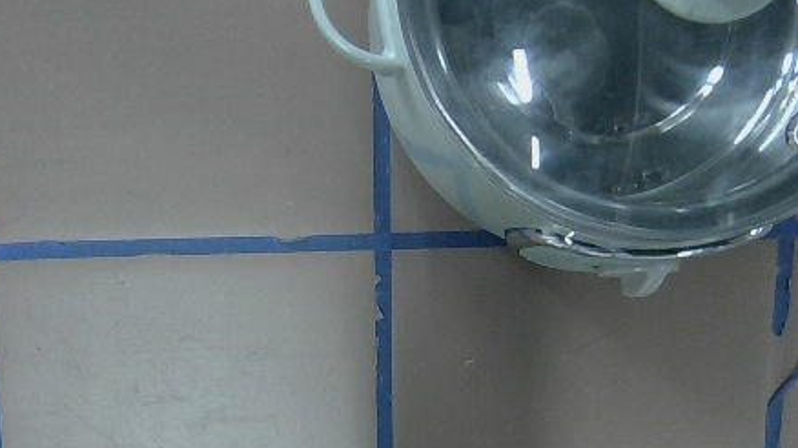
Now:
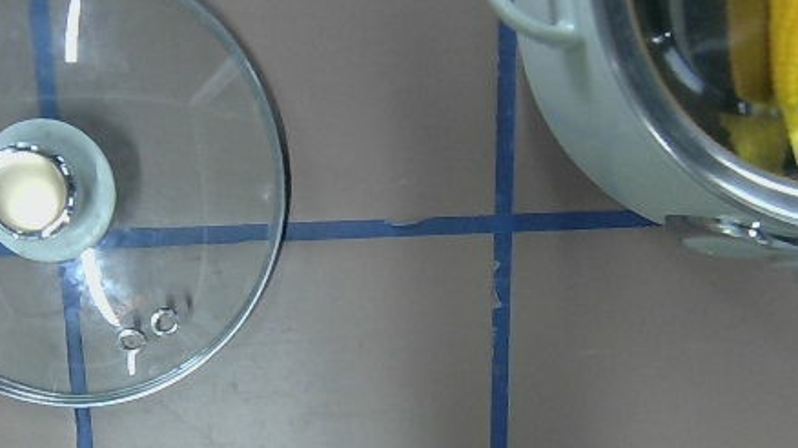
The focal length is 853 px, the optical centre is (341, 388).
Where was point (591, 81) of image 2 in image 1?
[418, 100]
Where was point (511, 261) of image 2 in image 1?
[391, 276]
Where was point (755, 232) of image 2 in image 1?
[570, 240]
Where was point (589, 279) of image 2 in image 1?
[464, 293]
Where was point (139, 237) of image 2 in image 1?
[47, 250]
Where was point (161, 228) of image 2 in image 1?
[67, 243]
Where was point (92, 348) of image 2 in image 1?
[2, 353]
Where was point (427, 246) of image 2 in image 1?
[313, 261]
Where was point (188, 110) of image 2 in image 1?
[92, 135]
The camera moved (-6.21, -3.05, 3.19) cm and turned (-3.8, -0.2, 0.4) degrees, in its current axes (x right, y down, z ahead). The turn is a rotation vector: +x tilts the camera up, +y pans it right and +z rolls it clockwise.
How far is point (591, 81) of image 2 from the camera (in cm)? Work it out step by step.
In image 1: (418, 100)
Lens distortion: small
Corrected for the turn = (418, 100) rotated by (3.8, 0.2, -0.4) degrees = (421, 35)
Disparity in x = 421 − 591 = -170 px
Pixels from centre = 421 − 341 = 80 px
Depth = (focal length × move right − pixels from centre × move ahead) / disparity = (853 × (-6.21) − 80 × 3.19) / (-170) = (-5297.13 − 255.2) / (-170) = -5552.33 / (-170) = 32.7 cm
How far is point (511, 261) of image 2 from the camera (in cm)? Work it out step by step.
In image 1: (391, 276)
Lens distortion: small
Corrected for the turn = (391, 276) rotated by (3.8, 0.2, -0.4) degrees = (394, 217)
Disparity in x = 394 − 511 = -117 px
Pixels from centre = 394 − 341 = 53 px
Depth = (focal length × move right − pixels from centre × move ahead) / disparity = (853 × (-6.21) − 53 × 3.19) / (-117) = (-5297.13 − 169.07) / (-117) = -5466.2 / (-117) = 46.7 cm
